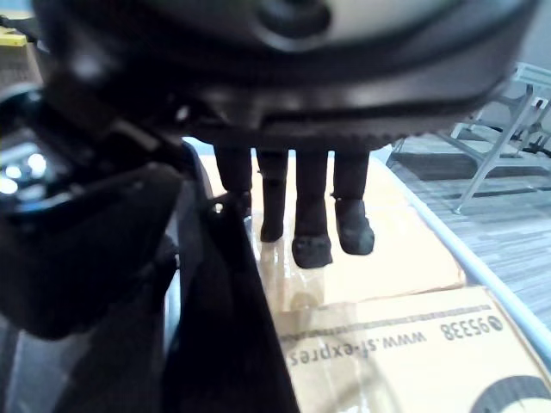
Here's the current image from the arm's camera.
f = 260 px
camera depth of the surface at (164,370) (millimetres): 68
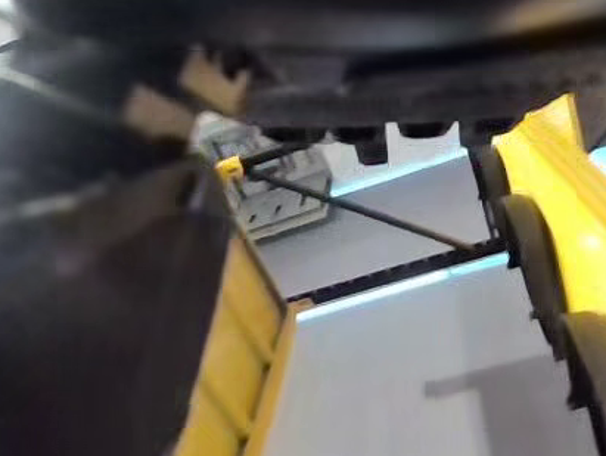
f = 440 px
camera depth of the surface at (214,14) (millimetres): 50
